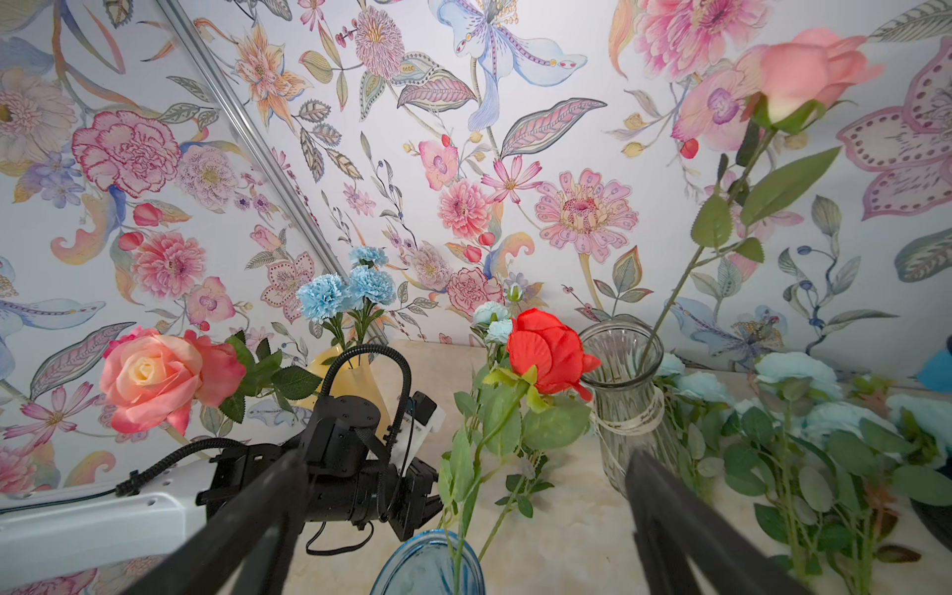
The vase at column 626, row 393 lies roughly 30.3 cm from the fingertips.
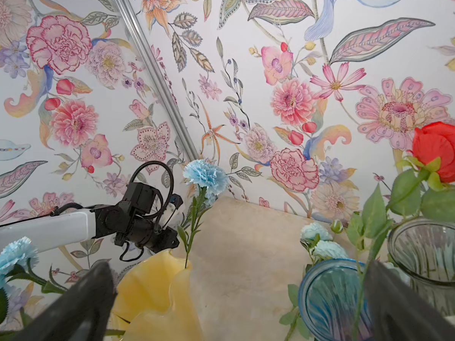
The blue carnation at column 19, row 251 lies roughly 40.1 cm from the fingertips.
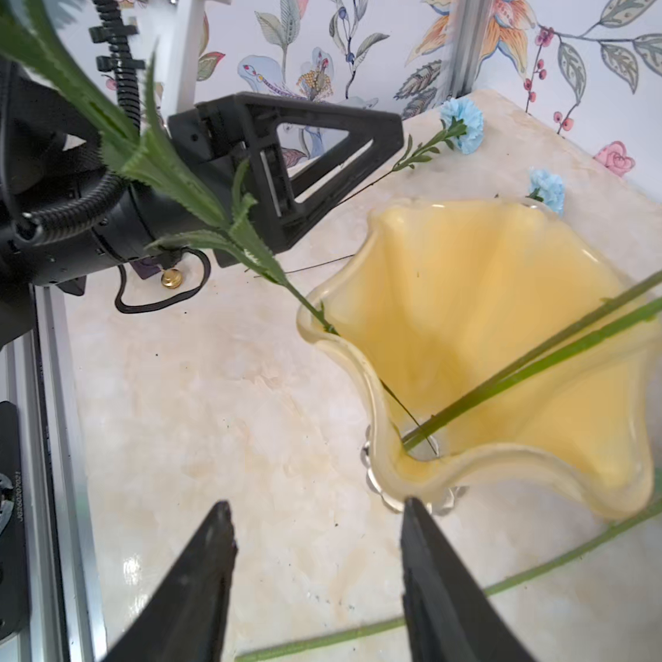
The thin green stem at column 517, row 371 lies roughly 16.0 cm from the fingertips.
